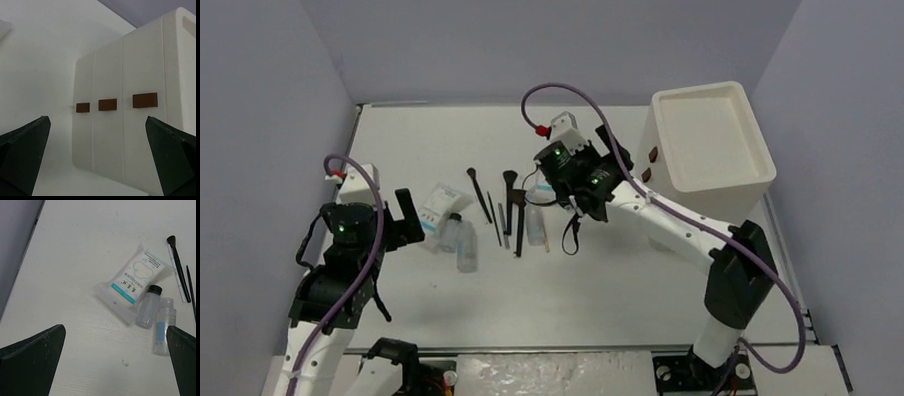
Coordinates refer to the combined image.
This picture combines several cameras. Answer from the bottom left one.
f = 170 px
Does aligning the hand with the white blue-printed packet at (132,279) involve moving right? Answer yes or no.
yes
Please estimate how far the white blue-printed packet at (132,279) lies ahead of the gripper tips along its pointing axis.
7.7 in more.
